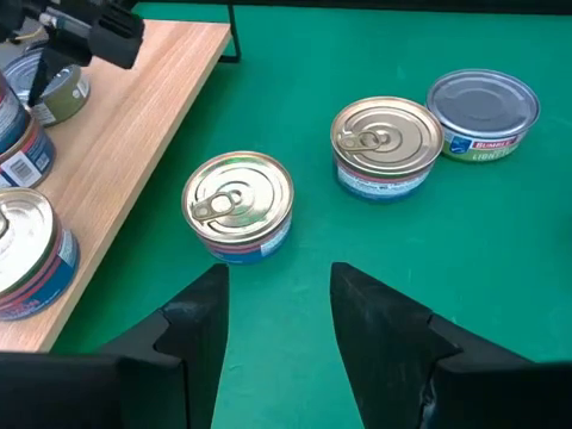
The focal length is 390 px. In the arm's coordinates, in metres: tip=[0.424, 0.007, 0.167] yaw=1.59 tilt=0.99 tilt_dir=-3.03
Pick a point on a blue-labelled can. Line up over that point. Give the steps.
Blue-labelled can: pixel (2, 255)
Where the gripper would land: (290, 407)
Error right in the image ≈ -0.169 m
Error up in the image ≈ 0.073 m
Image right, in the arm's axes = (cos(yaw), sin(yaw)) = (cos(1.59), sin(1.59)) = (-0.019, 1.000)
Image up, in the arm's axes = (-sin(yaw), cos(yaw)) = (-1.000, -0.019)
Move = error right × image right + error up × image up = -0.169 × (-0.019, 1.000) + 0.073 × (-1.000, -0.019) = (-0.070, -0.170) m
Goal = tip + move = (0.424, 0.007) + (-0.070, -0.170) = (0.354, -0.163) m
Distance to move = √((-0.070)² + (-0.170)²) = 0.184 m
Lined up already (within 0.02 m)? 0.184 ≥ 0.02, so no
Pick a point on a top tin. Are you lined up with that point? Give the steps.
Top tin: pixel (482, 101)
Where the gripper would land: (290, 407)
Error right in the image ≈ 0.179 m
Error up in the image ≈ 0.222 m
Image right, in the arm's axes = (cos(yaw), sin(yaw)) = (cos(1.59), sin(1.59)) = (-0.019, 1.000)
Image up, in the arm's axes = (-sin(yaw), cos(yaw)) = (-1.000, -0.019)
Move = error right × image right + error up × image up = 0.179 × (-0.019, 1.000) + 0.222 × (-1.000, -0.019) = (-0.225, 0.175) m
Goal = tip + move = (0.424, 0.007) + (-0.225, 0.175) = (0.199, 0.182) m
Distance to move = √((-0.225)² + 0.175²) = 0.285 m
Lined up (within 0.02 m)? 0.285 ≥ 0.02, so no
